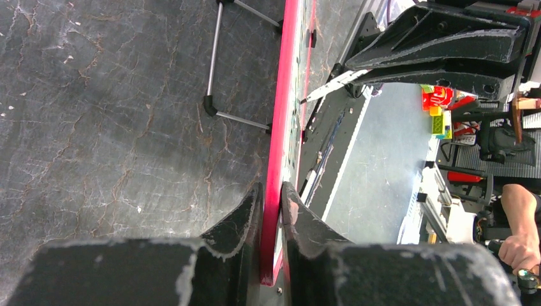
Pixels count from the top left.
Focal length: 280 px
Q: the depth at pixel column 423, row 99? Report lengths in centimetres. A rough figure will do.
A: Around 84 centimetres.
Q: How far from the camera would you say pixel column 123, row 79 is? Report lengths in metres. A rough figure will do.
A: Maybe 0.27 metres.
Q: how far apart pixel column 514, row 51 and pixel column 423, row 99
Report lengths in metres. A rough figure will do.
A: Close to 0.72 metres.
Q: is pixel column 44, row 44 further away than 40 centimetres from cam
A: No.
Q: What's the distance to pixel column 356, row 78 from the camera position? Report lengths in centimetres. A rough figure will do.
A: Looks like 26 centimetres.
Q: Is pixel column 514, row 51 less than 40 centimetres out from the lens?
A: Yes.
